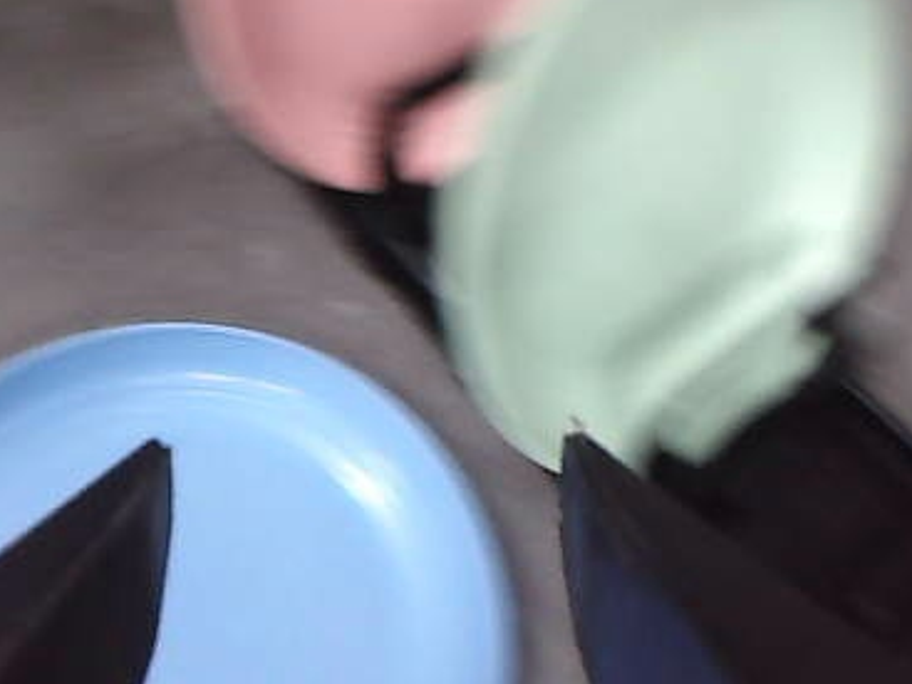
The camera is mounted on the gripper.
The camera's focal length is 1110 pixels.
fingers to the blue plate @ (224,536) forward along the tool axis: 0.192 meters
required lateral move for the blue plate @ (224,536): Left
